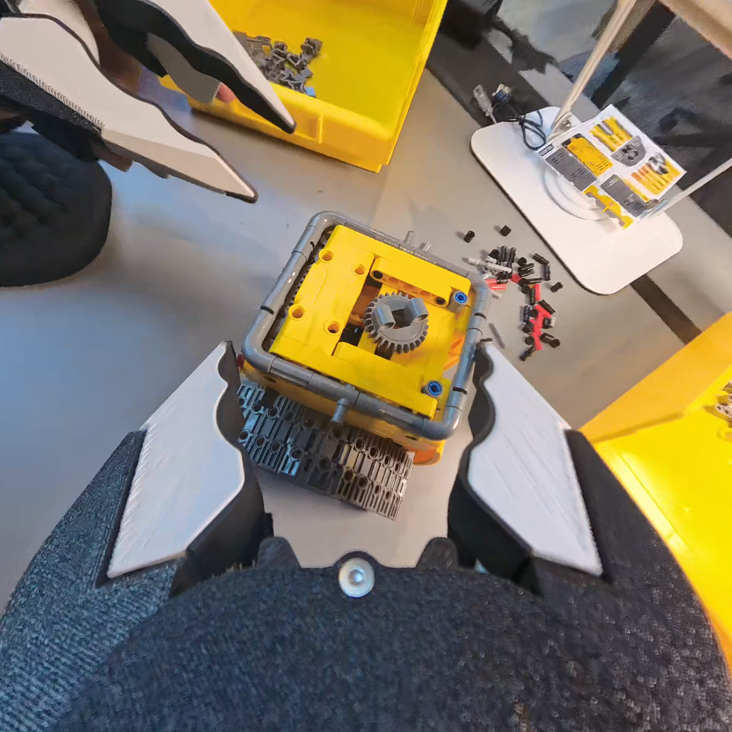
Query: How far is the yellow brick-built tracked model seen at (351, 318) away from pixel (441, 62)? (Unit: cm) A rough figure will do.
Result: 43 cm
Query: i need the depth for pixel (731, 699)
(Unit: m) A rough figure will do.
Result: 0.04 m
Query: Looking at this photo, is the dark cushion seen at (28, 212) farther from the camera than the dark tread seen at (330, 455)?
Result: Yes
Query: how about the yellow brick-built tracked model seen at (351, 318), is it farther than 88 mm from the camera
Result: Yes
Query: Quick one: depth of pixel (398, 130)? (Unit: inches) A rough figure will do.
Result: 10 in
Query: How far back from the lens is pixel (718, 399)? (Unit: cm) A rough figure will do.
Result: 30 cm
